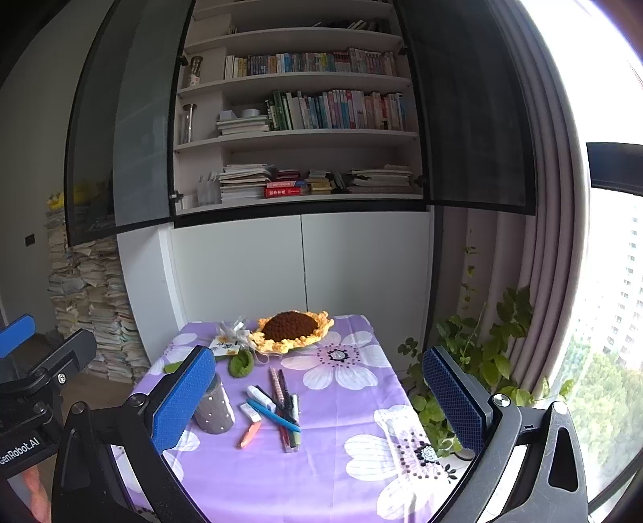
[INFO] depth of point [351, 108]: 91.3 centimeters.
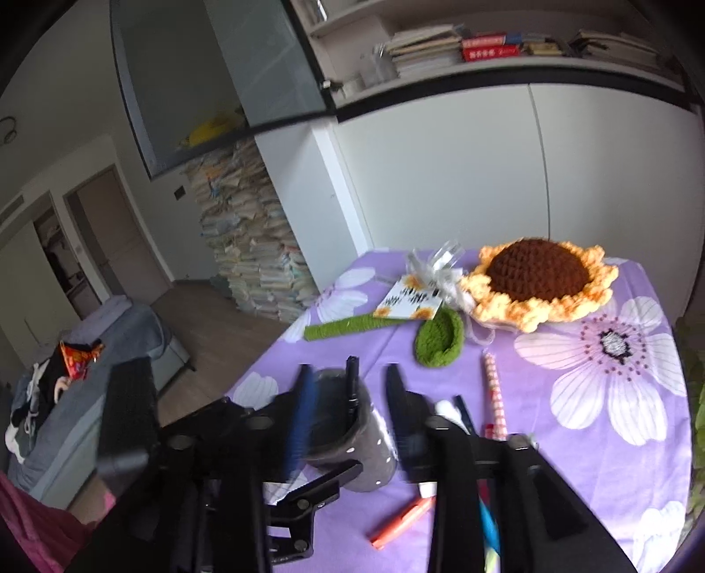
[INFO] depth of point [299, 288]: 123.5 centimeters.
